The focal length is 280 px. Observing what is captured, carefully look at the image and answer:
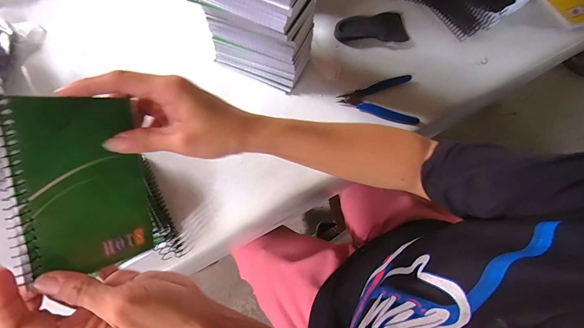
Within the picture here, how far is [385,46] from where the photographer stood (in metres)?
0.469

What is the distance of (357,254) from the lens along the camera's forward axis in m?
0.451

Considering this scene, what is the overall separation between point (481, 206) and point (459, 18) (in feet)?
1.260

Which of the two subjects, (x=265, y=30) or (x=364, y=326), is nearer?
(x=364, y=326)

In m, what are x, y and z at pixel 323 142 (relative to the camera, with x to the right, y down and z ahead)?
(0.030, -0.020, 0.267)

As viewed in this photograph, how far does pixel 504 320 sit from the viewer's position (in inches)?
7.43

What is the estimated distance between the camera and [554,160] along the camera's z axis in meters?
0.215

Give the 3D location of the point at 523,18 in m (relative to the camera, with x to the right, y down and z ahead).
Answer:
(0.398, -0.251, 0.489)

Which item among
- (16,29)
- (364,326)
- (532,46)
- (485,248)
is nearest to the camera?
(485,248)

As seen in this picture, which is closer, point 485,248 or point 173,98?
point 173,98

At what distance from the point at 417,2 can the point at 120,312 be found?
59.7 centimetres

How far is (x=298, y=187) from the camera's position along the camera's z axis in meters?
0.378

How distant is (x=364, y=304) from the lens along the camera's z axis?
0.328 metres

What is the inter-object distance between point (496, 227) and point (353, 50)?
0.339 meters

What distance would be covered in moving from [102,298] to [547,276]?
0.967 ft

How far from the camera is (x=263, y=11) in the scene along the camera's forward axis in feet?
1.061

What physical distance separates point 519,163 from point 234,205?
304 mm

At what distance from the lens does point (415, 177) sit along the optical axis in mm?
305

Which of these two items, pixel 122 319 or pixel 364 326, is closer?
pixel 122 319

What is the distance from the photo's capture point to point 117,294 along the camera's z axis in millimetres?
189

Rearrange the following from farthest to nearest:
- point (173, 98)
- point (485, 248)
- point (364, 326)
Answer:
point (364, 326), point (485, 248), point (173, 98)

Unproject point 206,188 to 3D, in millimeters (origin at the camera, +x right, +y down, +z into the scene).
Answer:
(-117, 34, 387)

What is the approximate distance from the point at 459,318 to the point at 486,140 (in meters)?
1.471
